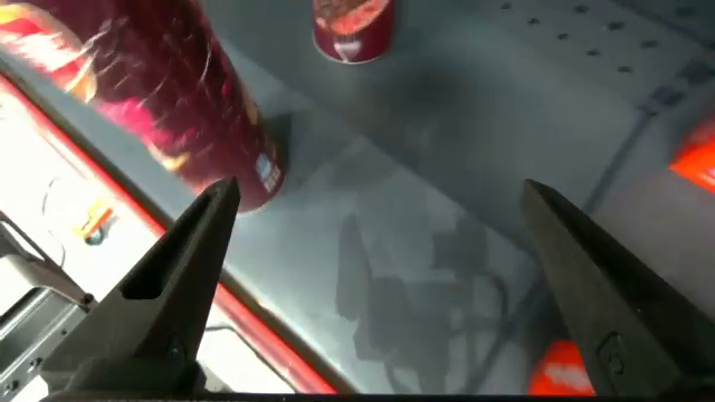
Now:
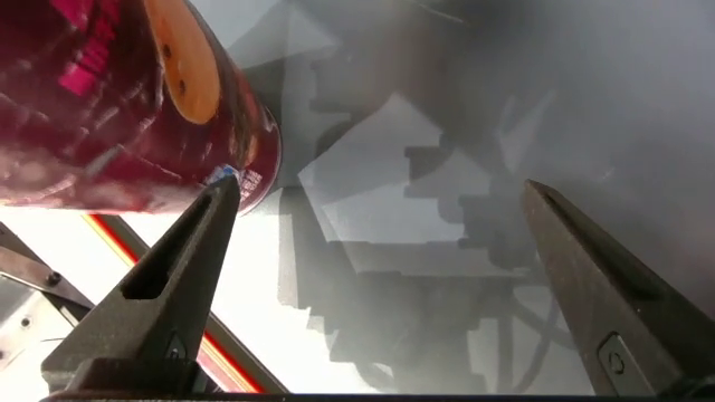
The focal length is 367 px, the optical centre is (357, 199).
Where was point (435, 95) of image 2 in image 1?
[389, 137]
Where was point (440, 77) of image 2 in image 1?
[393, 126]
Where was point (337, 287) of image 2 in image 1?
[324, 258]
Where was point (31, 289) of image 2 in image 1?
[71, 304]
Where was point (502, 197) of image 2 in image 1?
[435, 199]
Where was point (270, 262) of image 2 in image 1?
[279, 243]
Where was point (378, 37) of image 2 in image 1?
[352, 102]
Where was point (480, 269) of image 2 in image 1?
[422, 246]
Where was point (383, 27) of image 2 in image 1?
[356, 96]
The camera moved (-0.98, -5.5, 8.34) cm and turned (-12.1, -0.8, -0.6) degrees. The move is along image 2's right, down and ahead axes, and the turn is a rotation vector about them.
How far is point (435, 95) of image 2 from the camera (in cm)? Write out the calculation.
Same point in image 1: (389, 137)
Lens distortion: small
Without the rotation = (389, 137) rotated by (12.1, 0.8, 0.6) degrees = (397, 53)
Disparity in y = 53 − 95 = -42 px
Pixels from centre = 53 − 199 = -146 px
Depth = (focal length × move down − pixels from centre × move ahead) / disparity = (367 × (-5.5) − (-146) × 8.34) / (-42) = (-2018.5 − (-1217.64)) / (-42) = -800.86 / (-42) = 19.1 cm
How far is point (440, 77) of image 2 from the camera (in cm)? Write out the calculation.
Same point in image 1: (393, 126)
Lens distortion: small
Without the rotation = (393, 126) rotated by (12.1, 0.8, 0.6) degrees = (402, 41)
Disparity in x = 402 − 440 = -38 px
Pixels from centre = 402 − 357 = 45 px
Depth = (focal length × move right − pixels from centre × move ahead) / disparity = (367 × (-0.98) − 45 × 8.34) / (-38) = (-359.66 − 375.3) / (-38) = -734.96 / (-38) = 19.3 cm
